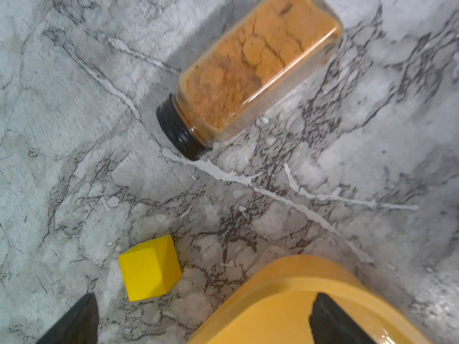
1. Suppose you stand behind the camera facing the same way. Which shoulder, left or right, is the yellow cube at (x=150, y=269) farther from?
right
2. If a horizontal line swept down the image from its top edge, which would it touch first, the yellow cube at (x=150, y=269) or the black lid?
the black lid
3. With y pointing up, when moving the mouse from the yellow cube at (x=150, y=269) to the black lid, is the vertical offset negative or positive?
positive
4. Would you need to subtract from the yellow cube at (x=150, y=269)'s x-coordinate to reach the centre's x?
no
